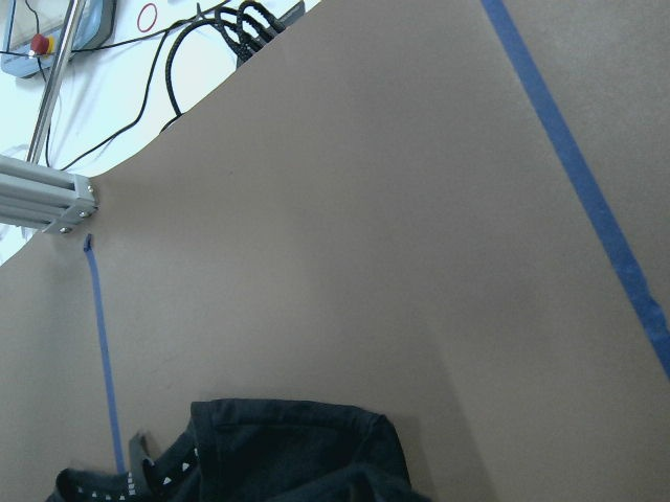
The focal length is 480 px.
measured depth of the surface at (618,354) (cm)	22
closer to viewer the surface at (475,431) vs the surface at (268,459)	surface at (475,431)
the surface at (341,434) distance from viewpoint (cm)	29
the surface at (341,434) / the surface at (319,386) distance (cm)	3
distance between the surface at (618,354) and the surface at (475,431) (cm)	8
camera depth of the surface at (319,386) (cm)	31
